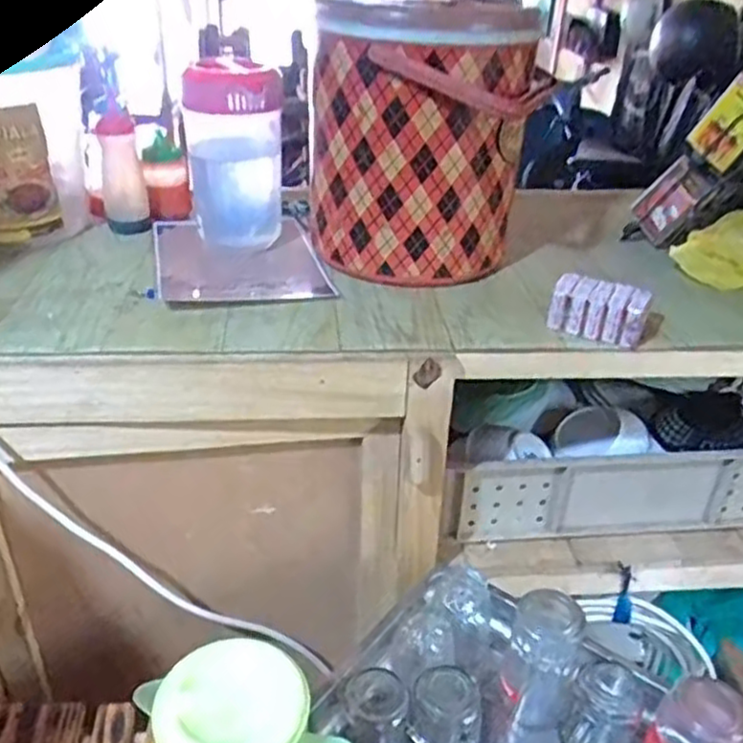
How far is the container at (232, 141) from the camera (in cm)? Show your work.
Edges: (231, 56), (231, 248)
Real span ≈ 25.9 cm
Apparent span = 248 - 56 = 192 px
Focal length ≈ 720 px
Depth = focal length * real span / apparent span = 720 * 25.9 / 192 = 97.1 cm
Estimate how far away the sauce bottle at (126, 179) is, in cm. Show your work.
Edges: (111, 108), (131, 234)
Real span ≈ 18.2 cm
Apparent span = sqrt((131 - 111)^2 + (234 - 108)^2) = 128 px
Depth = focal length * real span / apparent span = 720 * 18.2 / 128 = 102.4 cm
